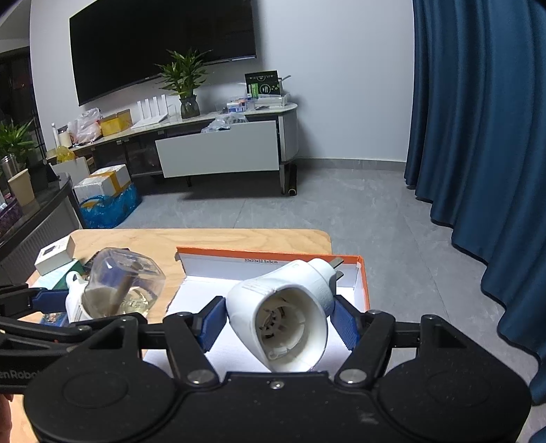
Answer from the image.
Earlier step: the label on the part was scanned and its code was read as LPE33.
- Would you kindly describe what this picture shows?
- A black gripper with blue-tipped jaws holds a white, hollow, rounded fitting over a white tray with an orange rim on a wooden table, in a room with a grey floor and blue curtains.
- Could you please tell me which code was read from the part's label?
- LPE33
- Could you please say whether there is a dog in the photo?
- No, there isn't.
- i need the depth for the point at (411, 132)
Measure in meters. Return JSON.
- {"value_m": 1.32}
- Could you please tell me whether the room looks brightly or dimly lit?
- Brightly lit
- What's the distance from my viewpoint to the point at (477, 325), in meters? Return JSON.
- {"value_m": 0.60}
